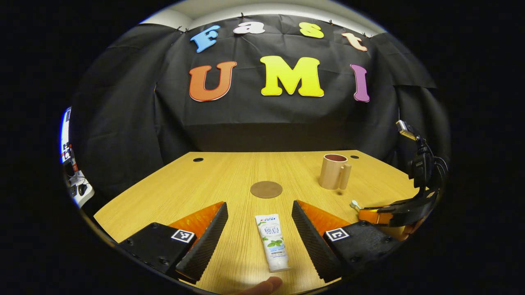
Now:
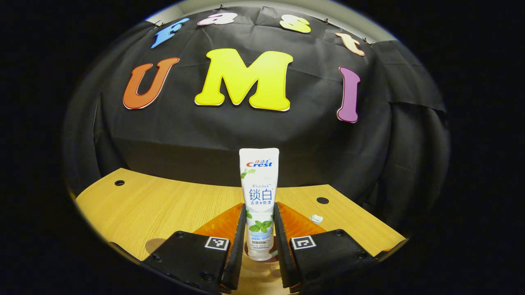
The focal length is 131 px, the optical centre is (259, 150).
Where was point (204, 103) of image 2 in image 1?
[268, 94]
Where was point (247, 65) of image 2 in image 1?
[291, 68]
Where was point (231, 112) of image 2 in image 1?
[288, 99]
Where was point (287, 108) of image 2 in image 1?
[322, 95]
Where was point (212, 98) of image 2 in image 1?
[274, 90]
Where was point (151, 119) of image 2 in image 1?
[226, 106]
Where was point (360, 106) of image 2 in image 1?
[370, 90]
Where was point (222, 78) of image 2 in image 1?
[277, 77]
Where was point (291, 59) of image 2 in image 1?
[318, 62]
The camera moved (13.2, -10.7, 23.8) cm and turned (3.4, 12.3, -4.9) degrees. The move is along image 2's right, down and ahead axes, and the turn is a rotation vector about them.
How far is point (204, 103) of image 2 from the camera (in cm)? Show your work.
In image 1: (268, 94)
Lens distortion: too large to triangulate
Estimated depth ≈ 40.0 cm
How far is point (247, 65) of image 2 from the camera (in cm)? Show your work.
In image 1: (291, 68)
Lens distortion: too large to triangulate
Estimated depth ≈ 38.7 cm
